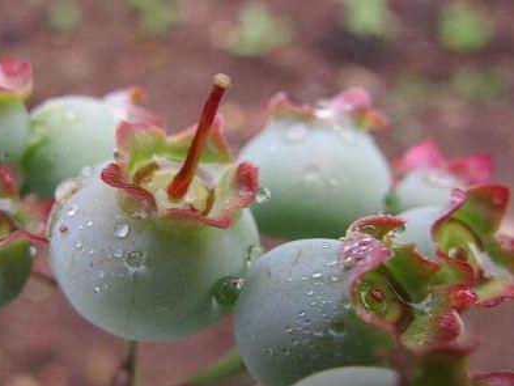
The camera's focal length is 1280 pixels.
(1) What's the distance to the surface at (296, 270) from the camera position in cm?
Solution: 6.5 centimeters.
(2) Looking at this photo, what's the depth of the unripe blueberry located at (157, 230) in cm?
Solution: 6.6 centimeters.
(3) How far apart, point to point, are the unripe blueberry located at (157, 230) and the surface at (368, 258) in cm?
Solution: 1.1 centimeters.
